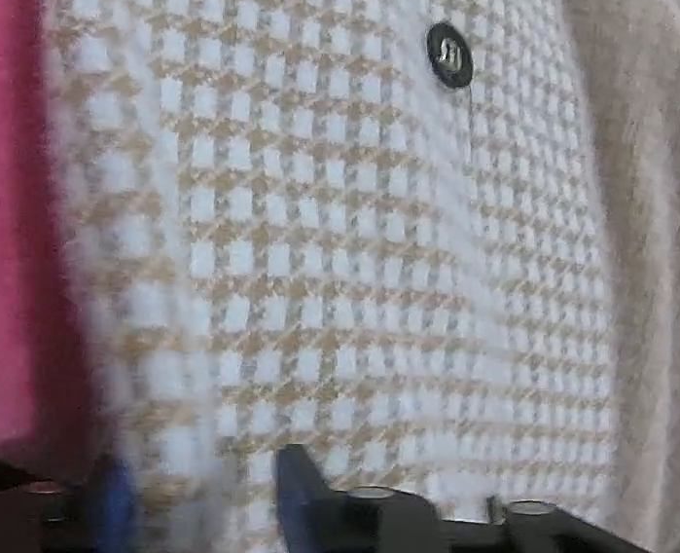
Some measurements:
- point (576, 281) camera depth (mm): 287
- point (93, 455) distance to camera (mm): 154
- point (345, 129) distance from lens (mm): 179
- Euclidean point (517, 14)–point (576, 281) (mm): 111
